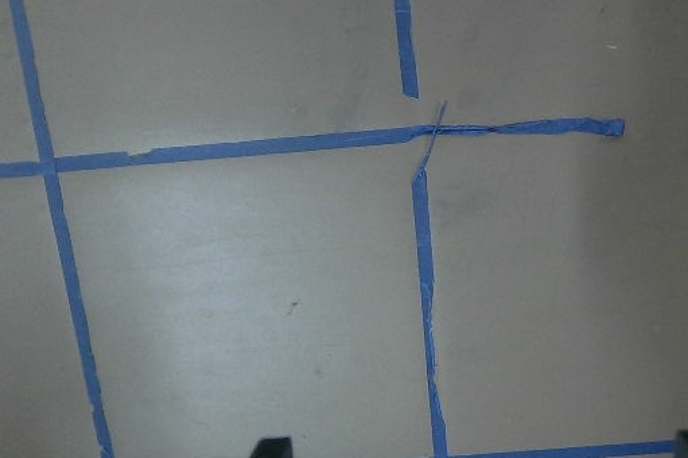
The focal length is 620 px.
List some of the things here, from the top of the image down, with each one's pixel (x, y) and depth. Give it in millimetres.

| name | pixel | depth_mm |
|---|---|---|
| blue tape | [609, 128] | 406 |
| blue tape | [20, 169] | 414 |

